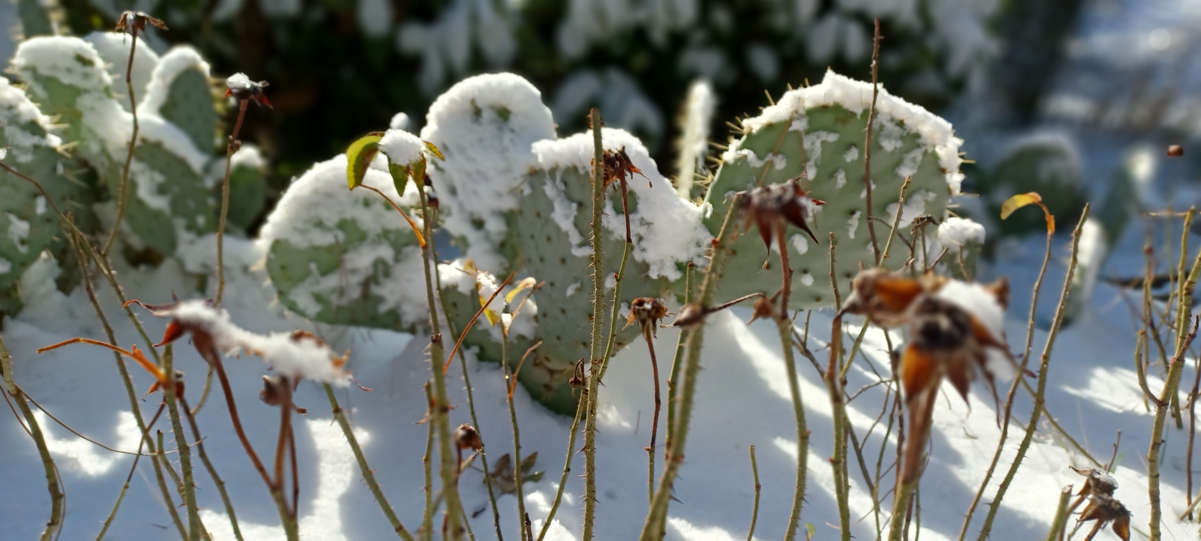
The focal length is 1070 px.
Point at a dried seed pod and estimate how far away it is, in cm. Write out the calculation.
Location: (778, 209)
Edges: (746, 213), (824, 203)
Size in pixels = √((824 − 746)² + (213 − 203)²) = 79 px
True size ≈ 3.8 cm
Distance = focal length × true size ÷ size in pixels = 1070 × 3.8 ÷ 79 = 51.5 cm
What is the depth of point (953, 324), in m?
0.448
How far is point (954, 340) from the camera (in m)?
0.444
